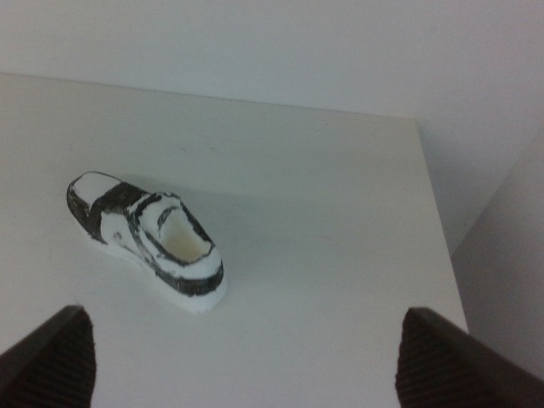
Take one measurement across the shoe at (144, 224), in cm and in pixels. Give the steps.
True span ~ 16.4 cm
Edge pixels: (81, 175), (226, 288)
Span in the image = sqrt((226 - 81)**2 + (288 - 175)**2) = 184 px
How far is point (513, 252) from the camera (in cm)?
61.6
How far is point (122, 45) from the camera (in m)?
0.561
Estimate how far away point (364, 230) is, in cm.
47.6
